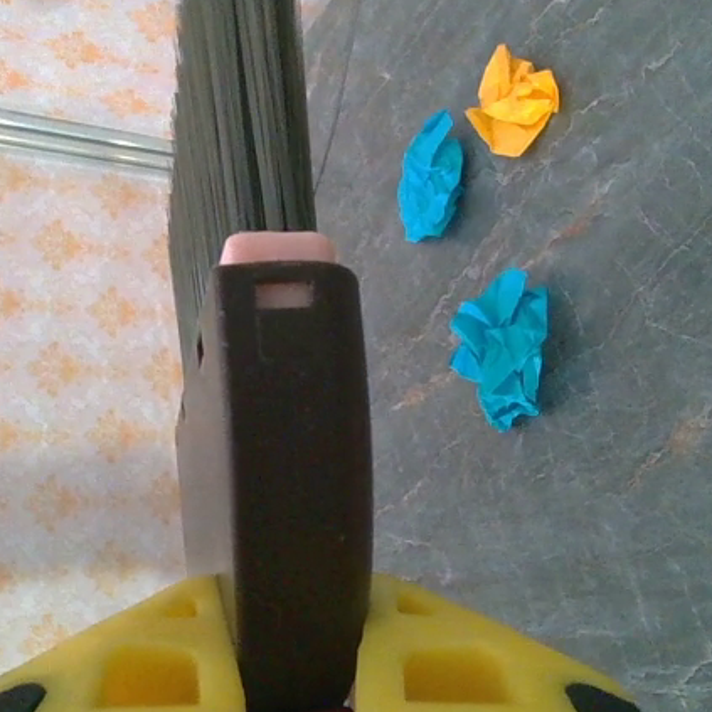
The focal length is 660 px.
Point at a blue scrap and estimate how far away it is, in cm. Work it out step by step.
Position in the image: (500, 327)
Edge pixels: (499, 276), (499, 430)
Size in pixels = 430 - 276 = 154 px
Actual size ≈ 7.1 cm
Depth = focal length · actual size / size in pixels = 660 · 7.1 / 154 = 30.4 cm
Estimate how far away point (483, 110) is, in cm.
31.4
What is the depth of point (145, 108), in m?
0.709
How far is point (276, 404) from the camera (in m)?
0.065
